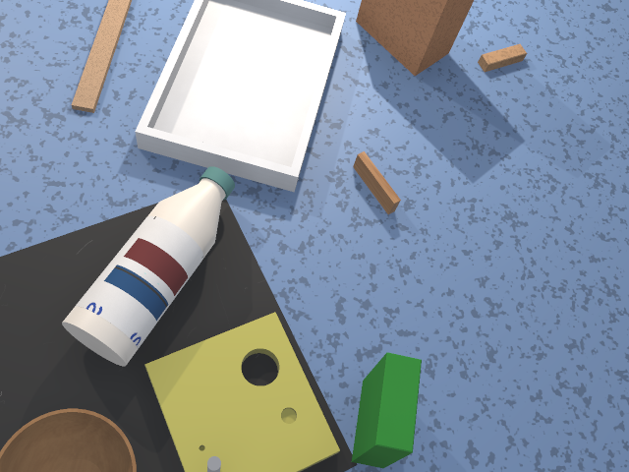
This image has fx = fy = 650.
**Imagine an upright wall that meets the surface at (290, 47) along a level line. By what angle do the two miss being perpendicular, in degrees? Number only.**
0

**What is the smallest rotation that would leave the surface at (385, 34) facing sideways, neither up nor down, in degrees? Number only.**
0

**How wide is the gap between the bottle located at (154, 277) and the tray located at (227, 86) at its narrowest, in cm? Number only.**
2.1

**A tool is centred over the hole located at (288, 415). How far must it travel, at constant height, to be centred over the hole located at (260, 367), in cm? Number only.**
4.6

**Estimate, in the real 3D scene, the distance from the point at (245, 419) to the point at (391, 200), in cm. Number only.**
24.3

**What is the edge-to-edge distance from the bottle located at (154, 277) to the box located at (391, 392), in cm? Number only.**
17.0

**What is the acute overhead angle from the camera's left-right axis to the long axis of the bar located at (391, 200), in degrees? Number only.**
57

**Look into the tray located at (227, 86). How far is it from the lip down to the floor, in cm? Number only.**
1.9

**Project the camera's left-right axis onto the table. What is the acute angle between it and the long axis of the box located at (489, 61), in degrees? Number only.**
25

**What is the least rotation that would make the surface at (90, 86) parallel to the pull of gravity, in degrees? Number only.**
90

